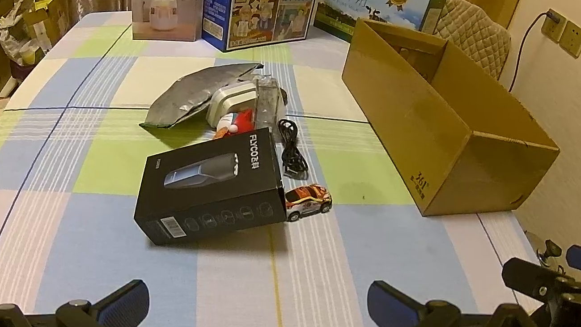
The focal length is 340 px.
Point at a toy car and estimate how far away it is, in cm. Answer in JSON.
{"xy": [306, 200], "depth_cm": 34.6}
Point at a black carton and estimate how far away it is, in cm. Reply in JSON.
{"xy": [199, 190], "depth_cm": 27.5}
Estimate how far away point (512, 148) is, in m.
0.31
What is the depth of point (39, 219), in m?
0.30
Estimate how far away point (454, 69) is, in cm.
53.6
